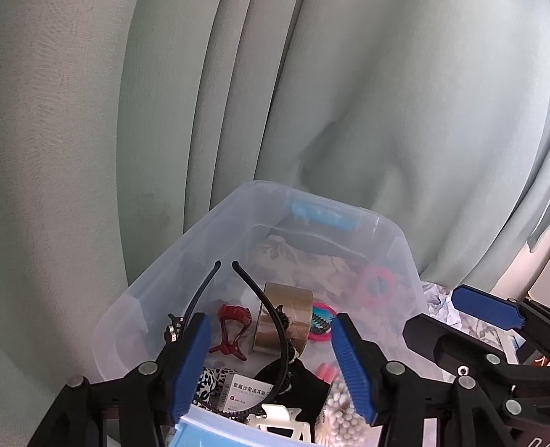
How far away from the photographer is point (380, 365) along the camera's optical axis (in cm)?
7.4

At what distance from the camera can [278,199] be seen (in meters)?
0.348

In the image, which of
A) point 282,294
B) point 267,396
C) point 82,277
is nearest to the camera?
point 82,277

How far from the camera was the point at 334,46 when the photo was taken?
323 millimetres

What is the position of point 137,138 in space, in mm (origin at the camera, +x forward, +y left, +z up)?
(190, 115, 76)

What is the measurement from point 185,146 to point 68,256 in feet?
0.557

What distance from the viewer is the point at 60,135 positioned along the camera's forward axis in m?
0.080

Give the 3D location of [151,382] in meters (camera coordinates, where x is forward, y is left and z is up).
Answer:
(0.063, 0.039, -0.049)

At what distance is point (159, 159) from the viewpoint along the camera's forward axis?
0.222 metres

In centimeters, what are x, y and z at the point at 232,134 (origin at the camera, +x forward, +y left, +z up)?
(33.3, 5.6, 12.0)

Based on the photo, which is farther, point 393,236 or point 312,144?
point 312,144

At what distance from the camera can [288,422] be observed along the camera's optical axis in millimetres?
168

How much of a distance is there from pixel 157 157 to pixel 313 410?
0.270 meters

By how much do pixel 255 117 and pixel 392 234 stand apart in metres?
0.234

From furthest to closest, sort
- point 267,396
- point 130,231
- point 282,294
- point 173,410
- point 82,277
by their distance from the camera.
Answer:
point 282,294
point 130,231
point 267,396
point 82,277
point 173,410

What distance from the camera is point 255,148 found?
361mm

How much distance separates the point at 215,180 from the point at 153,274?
0.223 m

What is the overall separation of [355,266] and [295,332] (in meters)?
0.152

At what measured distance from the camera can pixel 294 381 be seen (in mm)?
218

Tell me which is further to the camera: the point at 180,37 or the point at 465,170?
the point at 465,170

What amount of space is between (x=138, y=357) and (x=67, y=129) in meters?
0.138

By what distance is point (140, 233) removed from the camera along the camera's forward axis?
0.240 m

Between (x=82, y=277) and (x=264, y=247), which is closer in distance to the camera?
(x=82, y=277)
